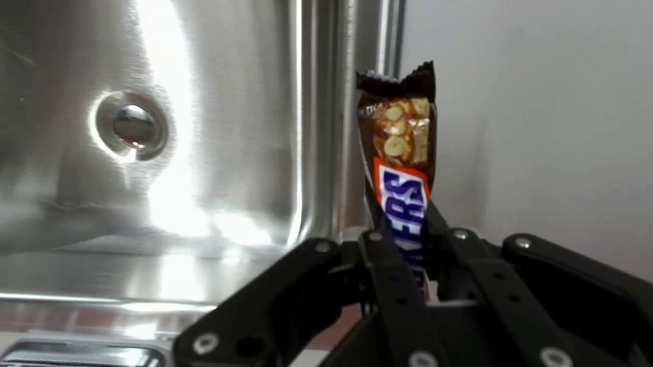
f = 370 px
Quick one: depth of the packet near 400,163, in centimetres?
14.4 centimetres
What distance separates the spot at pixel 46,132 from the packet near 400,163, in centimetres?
37.9 centimetres
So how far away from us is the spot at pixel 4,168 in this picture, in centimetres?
37.9 centimetres
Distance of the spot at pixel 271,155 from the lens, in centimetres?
35.3 centimetres
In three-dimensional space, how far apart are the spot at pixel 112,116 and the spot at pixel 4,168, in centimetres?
13.4 centimetres
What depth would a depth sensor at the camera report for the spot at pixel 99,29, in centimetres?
33.0 centimetres
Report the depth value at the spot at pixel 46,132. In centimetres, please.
36.5 centimetres
